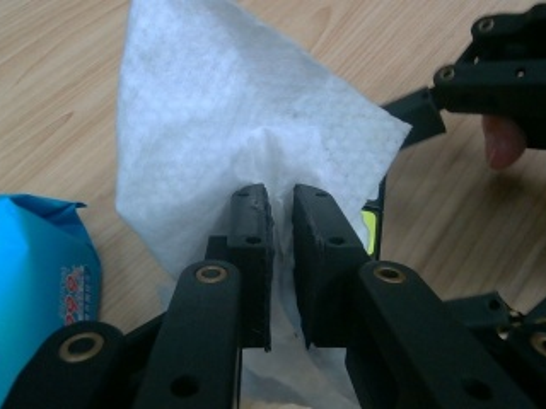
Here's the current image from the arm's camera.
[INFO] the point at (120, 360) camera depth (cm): 5.5
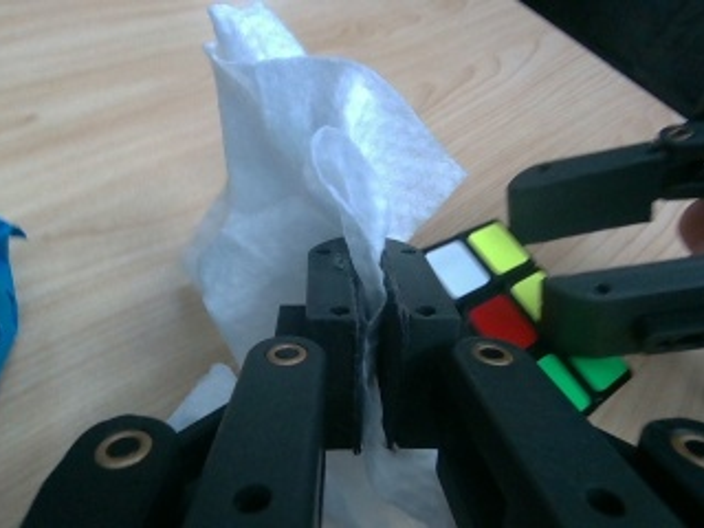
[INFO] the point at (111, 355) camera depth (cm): 14.1
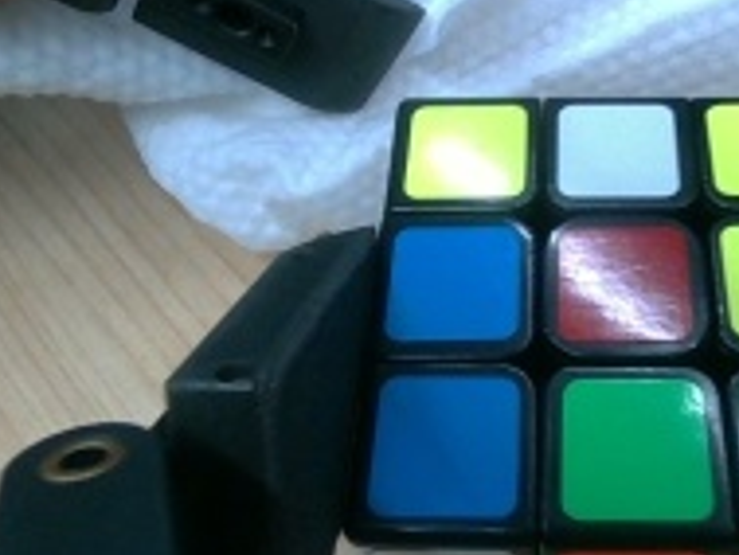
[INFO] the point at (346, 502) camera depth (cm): 7.8
